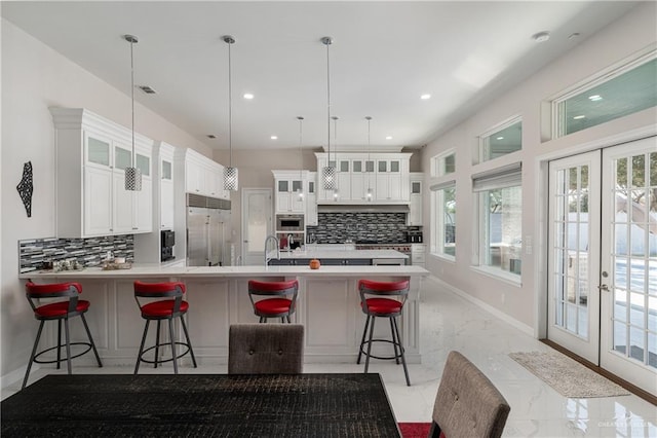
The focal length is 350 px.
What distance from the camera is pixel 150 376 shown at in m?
1.59

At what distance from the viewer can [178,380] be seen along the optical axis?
5.09 feet

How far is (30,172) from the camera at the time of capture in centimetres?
327

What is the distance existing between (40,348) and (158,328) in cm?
121

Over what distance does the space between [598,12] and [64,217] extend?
524 cm

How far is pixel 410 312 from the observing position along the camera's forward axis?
3.61 meters

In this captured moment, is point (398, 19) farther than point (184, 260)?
No

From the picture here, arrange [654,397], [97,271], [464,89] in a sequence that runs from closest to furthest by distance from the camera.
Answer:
[654,397] < [97,271] < [464,89]

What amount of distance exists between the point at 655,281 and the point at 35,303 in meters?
5.43

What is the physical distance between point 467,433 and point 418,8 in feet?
9.59

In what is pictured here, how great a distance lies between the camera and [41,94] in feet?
11.2

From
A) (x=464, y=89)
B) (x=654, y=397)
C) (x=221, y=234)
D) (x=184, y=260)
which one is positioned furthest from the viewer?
(x=221, y=234)

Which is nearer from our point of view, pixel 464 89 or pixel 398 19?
pixel 398 19

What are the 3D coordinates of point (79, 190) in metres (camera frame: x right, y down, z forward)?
(-2.52, -0.29, 3.57)

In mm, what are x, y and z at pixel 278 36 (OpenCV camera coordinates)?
(-460, -1685, 3266)

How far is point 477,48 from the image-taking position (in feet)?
11.5

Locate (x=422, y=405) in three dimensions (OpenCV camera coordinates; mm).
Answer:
(738, 1463, 2773)

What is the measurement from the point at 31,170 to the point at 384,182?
20.5ft

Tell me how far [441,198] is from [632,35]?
5037 millimetres

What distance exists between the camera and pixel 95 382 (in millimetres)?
1528

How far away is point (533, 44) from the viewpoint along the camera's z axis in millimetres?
3430

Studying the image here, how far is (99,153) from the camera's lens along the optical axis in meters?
3.88

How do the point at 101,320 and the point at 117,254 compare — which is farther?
the point at 117,254
